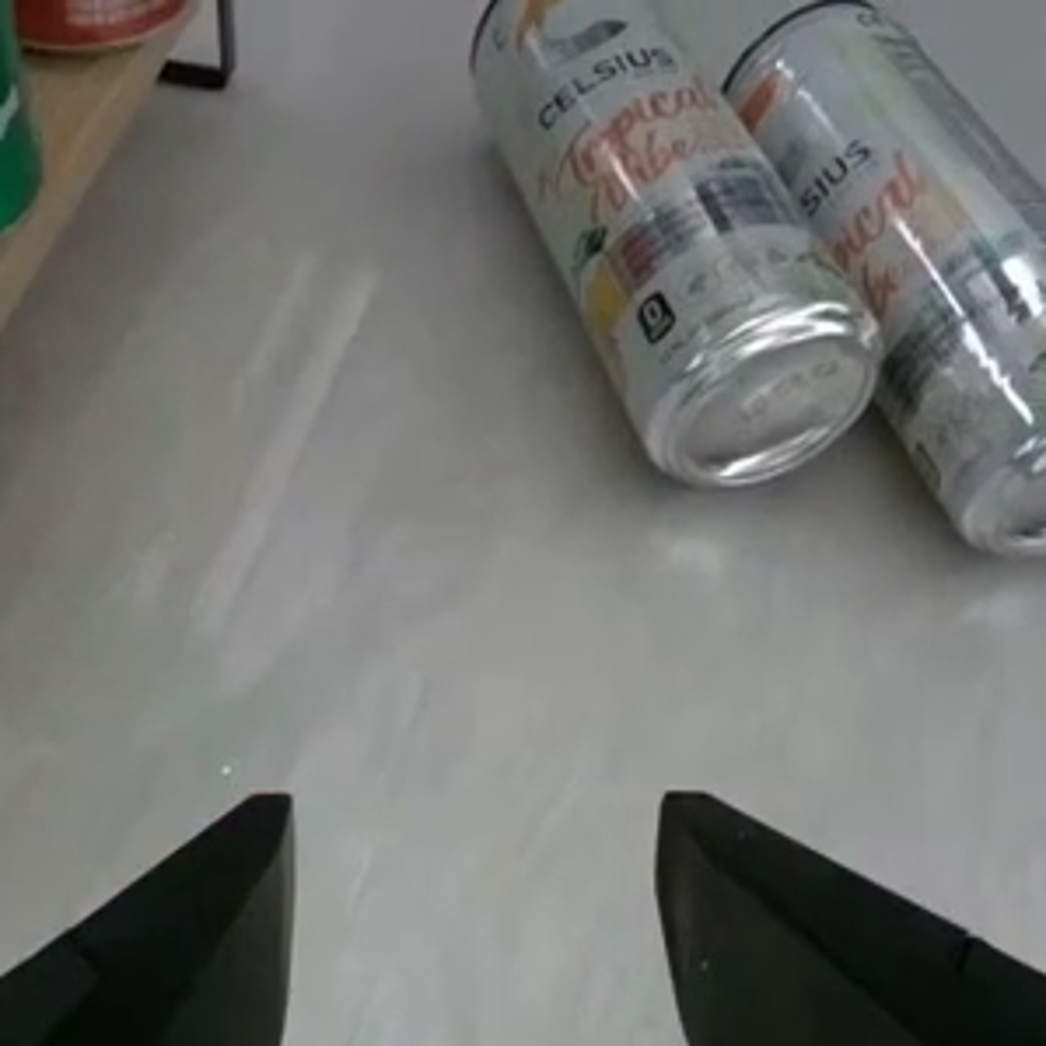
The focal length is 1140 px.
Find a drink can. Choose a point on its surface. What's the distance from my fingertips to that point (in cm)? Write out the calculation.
Where the fingertips would meet: at (472, 838), depth ≈ 11.0 cm
Drink can: at (732, 330), depth ≈ 24.3 cm
Forward = object depth − fingertip depth = 24.3 − 11.0 = 13.3 cm
Right of the fingertips ≈ 6.9 cm
Down from the fingertips ≈ -8.6 cm
Straight-line distance = √(forward² + right² + down²) = √(13.3² + 6.9² + (-8.6)²) = 17.3 cm
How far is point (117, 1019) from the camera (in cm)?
6.4
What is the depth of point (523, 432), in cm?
30.0
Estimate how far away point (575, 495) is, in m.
0.29
